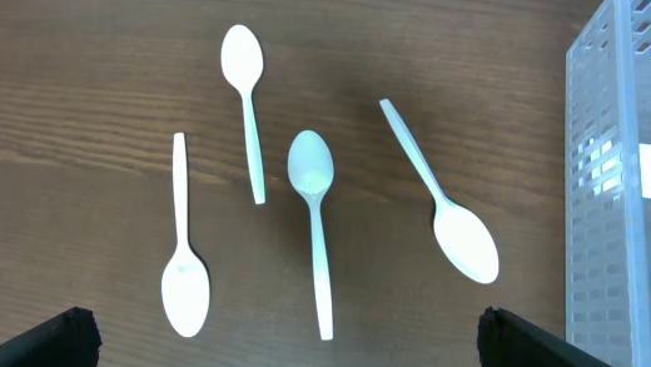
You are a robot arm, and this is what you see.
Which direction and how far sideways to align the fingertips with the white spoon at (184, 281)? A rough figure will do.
Best guess: 8 centimetres left.
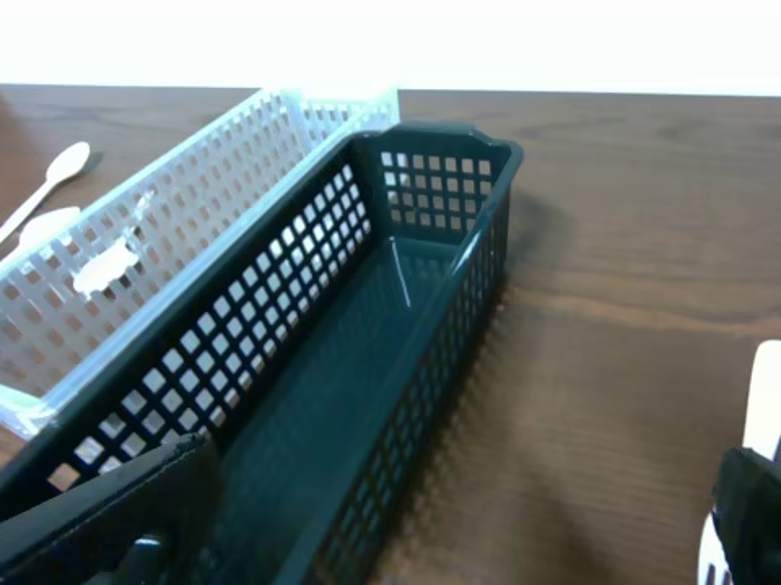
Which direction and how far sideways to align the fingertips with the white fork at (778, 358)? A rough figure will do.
Best guess: 17 centimetres right.
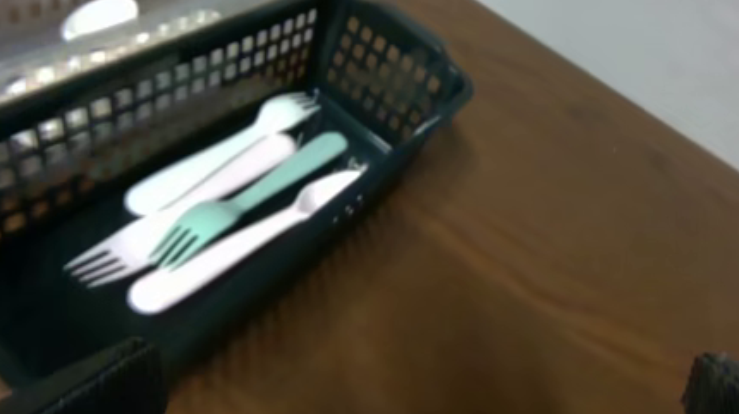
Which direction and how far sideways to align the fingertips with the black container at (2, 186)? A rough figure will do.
Best guess: 18 centimetres left.
